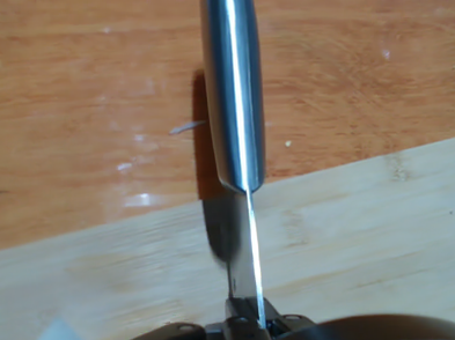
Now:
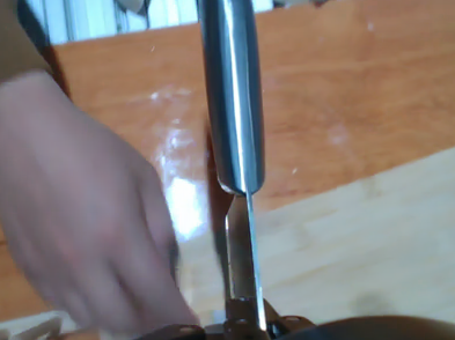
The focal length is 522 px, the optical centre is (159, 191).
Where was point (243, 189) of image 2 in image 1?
moved
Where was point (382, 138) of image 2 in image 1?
[410, 110]
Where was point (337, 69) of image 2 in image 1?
[352, 21]
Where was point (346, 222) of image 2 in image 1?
[360, 211]
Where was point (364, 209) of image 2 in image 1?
[386, 195]
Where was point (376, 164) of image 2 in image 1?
[401, 143]
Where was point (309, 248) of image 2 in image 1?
[305, 242]
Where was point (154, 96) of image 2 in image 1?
[107, 30]
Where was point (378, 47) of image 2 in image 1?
[405, 0]
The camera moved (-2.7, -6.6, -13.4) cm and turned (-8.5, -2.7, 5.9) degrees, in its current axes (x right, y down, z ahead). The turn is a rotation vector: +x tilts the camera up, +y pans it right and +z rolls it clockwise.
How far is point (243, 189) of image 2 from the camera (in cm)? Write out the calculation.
Same point in image 1: it moved, so can't triangulate
Estimated depth: about 18.2 cm
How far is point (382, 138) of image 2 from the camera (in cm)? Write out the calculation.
Same point in image 1: (410, 110)
Lens distortion: small
With the camera's turn undone = (410, 110) rotated by (8.5, 2.7, -5.9) degrees = (437, -4)
Parallax in y = -4 - 138 = -142 px
Pixels from centre = -4 - 191 = -195 px
Depth = (focal length * move down - pixels from centre * move ahead) / parallax = (522 * (-6.6) - (-195) * (-13.4)) / (-142) = (-3445.2 - 2613) / (-142) = -6058.2 / (-142) = 42.7 cm
